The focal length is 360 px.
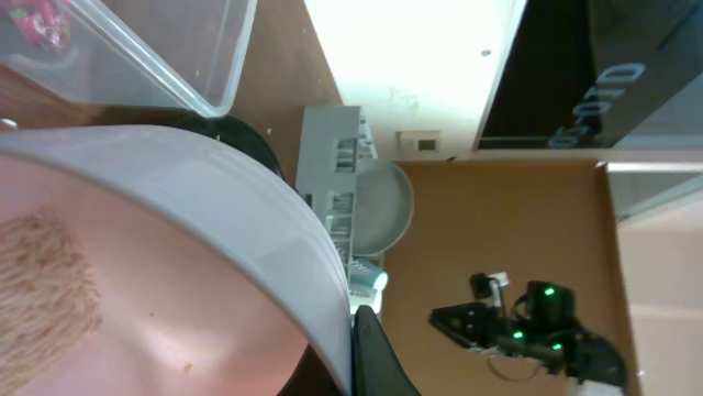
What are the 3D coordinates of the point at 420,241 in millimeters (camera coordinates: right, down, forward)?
(210, 132, 1110)

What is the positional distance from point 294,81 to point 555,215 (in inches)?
33.91

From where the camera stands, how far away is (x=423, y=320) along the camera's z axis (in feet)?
3.41

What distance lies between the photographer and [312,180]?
23.38 inches

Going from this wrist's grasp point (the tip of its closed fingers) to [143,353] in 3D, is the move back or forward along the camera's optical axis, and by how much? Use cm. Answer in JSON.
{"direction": "forward", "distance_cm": 3.9}

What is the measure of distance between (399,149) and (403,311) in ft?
1.65

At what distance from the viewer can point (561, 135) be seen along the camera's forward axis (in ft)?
3.27

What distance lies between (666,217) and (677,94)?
105.7cm

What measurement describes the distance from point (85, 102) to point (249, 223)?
0.731 feet

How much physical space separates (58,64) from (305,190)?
401 millimetres

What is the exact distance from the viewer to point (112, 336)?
130mm

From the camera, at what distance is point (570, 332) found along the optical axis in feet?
1.80

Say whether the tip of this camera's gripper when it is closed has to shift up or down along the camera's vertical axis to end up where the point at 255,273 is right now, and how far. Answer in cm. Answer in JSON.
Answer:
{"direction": "up", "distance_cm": 2.1}

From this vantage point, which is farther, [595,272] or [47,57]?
[595,272]

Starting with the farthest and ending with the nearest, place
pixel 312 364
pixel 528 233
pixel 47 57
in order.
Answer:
pixel 528 233 > pixel 47 57 > pixel 312 364

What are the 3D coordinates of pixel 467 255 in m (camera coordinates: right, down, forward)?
(0.345, 0.171, 1.069)

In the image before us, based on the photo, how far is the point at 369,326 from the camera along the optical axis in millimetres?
80

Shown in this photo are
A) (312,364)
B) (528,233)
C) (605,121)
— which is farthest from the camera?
(528,233)

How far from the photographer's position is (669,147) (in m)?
1.01

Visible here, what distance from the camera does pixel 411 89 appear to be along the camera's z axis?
2.793 ft

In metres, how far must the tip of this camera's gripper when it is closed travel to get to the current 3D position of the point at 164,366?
0.09

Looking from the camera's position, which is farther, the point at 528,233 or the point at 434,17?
the point at 528,233

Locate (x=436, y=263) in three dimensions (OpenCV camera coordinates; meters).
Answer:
(0.255, 0.196, 1.082)

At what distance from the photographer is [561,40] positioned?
680mm

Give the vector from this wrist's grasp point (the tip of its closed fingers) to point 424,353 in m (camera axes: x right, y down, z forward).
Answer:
(0.209, 0.413, 0.931)

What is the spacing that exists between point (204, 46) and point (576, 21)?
0.69m

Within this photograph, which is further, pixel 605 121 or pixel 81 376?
pixel 605 121
